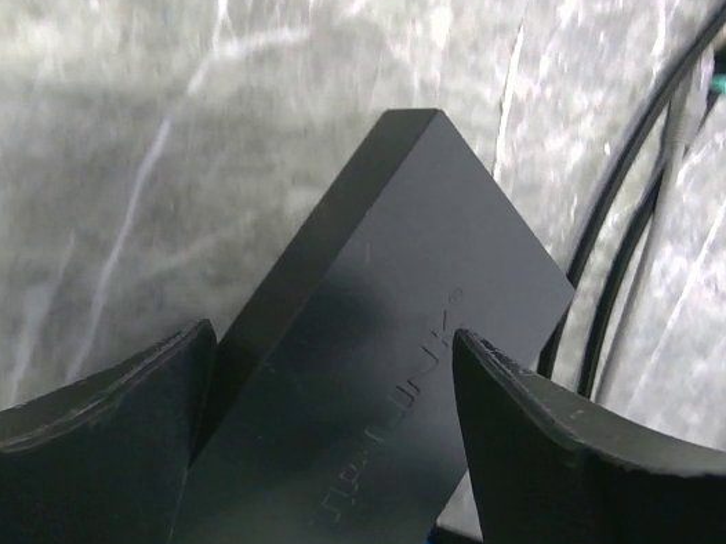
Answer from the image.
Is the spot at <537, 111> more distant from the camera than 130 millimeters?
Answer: Yes
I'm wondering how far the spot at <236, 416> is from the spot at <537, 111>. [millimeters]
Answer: 158
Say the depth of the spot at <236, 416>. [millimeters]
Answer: 136
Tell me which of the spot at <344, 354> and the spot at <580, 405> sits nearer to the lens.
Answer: spot at <580, 405>
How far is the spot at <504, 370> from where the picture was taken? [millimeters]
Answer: 109
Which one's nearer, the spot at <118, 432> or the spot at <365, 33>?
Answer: spot at <118, 432>
